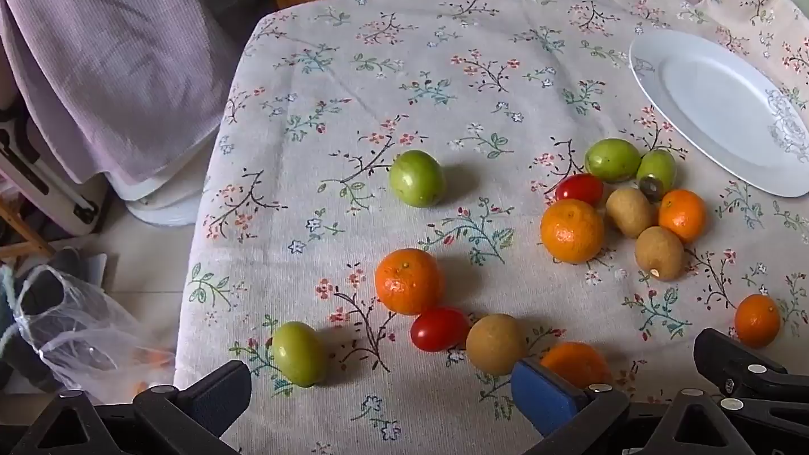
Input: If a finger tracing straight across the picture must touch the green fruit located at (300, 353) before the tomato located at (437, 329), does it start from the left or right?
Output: left
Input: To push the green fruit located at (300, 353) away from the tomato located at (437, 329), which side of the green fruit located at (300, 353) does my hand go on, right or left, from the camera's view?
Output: right
